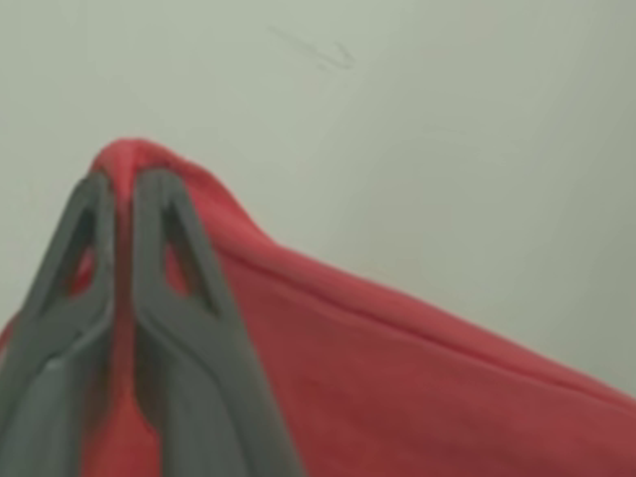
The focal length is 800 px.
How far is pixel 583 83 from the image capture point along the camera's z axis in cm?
81.6

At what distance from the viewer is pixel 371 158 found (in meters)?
0.695

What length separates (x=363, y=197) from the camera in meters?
0.702

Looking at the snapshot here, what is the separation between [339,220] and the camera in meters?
0.697

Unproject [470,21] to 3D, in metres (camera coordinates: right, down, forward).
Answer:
(0.129, -0.188, 0.725)

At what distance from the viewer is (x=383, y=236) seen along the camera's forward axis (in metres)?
0.726

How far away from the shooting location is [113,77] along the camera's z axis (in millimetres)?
535

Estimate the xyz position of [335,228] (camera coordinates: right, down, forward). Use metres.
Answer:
(0.013, -0.009, 0.698)

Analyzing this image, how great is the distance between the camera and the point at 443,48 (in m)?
0.708

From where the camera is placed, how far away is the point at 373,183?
70.4 cm

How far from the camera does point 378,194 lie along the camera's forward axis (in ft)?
2.332
